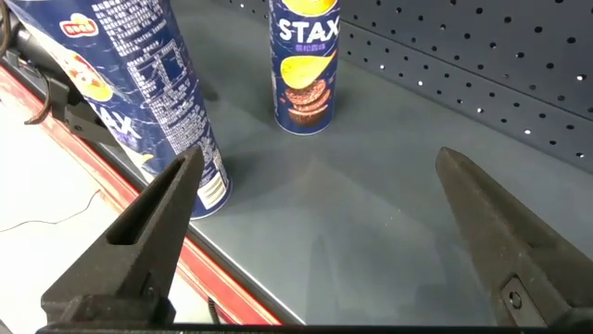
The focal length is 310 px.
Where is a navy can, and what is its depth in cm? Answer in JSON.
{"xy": [303, 19], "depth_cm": 21.2}
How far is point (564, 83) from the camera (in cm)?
27.1
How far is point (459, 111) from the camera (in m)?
0.349
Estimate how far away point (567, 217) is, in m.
0.275
